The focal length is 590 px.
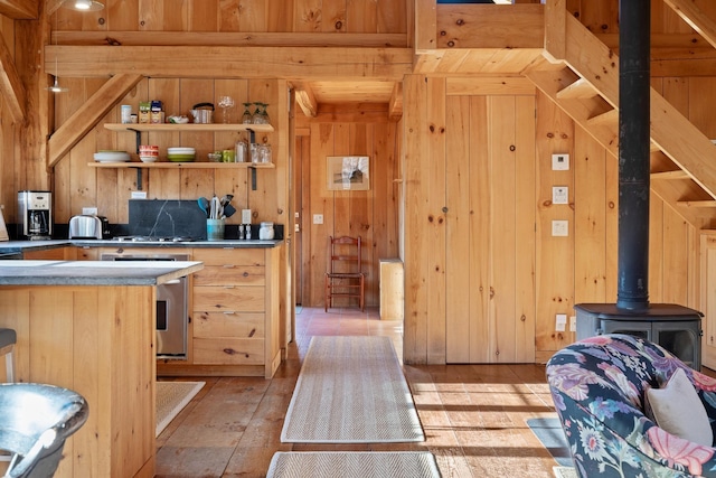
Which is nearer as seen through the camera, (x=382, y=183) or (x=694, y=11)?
(x=694, y=11)

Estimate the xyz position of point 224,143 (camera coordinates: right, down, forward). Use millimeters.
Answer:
(-1050, -747, 4672)

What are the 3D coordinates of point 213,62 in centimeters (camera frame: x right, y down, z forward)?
(-111, -135, 455)

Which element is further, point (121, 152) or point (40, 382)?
point (121, 152)

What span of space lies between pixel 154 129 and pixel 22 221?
3.92 ft

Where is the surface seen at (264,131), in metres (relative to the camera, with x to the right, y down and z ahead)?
(-0.73, -0.83, 4.62)

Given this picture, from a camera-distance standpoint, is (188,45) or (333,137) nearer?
(188,45)

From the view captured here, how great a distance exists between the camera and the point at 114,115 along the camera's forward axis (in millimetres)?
4637

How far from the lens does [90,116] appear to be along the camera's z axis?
14.9 feet

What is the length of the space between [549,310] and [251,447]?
2.65 m

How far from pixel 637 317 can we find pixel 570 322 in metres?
1.78

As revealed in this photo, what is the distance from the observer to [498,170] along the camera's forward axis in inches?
179

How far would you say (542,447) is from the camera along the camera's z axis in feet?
9.34

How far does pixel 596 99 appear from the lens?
14.5ft

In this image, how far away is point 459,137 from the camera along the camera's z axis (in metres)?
4.54

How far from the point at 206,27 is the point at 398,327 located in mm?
3368

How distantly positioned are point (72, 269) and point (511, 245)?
3.23 metres

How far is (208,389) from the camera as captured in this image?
3865 millimetres

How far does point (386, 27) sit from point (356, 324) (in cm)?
304

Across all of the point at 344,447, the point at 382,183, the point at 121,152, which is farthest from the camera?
the point at 382,183

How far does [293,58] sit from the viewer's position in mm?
4574

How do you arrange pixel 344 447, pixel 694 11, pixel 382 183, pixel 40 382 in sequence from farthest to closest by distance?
pixel 382 183 → pixel 694 11 → pixel 344 447 → pixel 40 382

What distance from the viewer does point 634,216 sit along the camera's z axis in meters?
2.91
